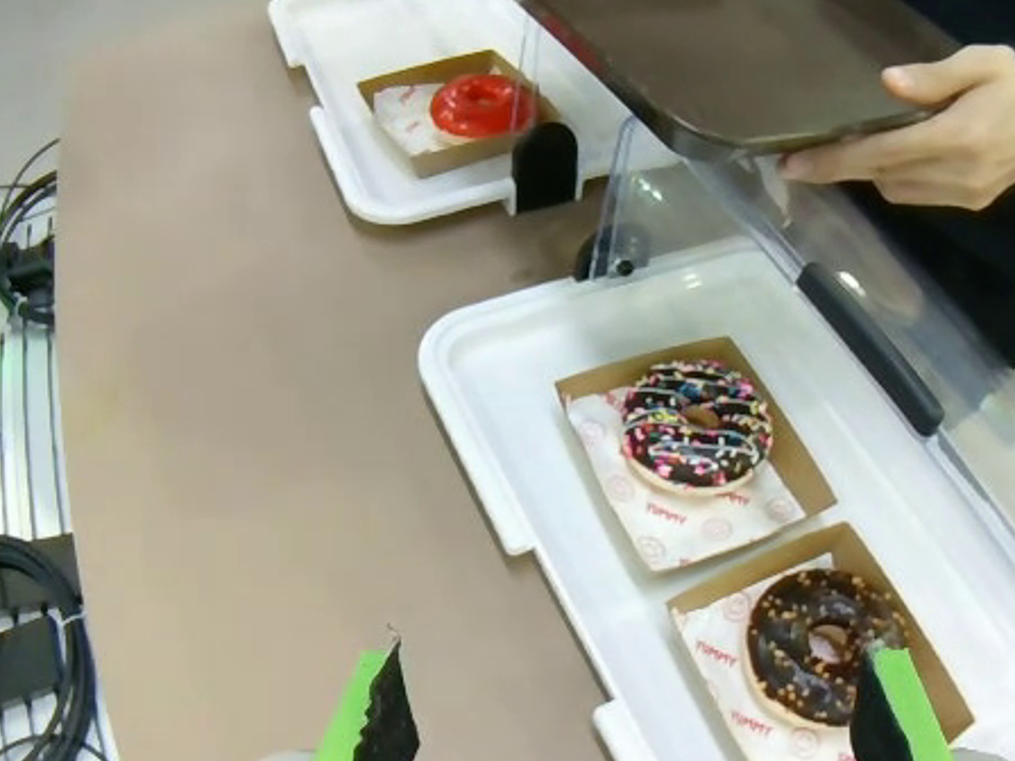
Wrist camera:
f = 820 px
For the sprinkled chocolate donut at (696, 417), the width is 91 millimeters.
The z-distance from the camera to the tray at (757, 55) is 411 millimeters.
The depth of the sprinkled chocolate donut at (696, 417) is 497 millimeters.
